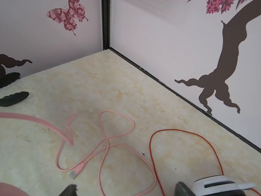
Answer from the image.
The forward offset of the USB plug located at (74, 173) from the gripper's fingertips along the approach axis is 17.9 cm.
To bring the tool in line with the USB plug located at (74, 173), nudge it left.
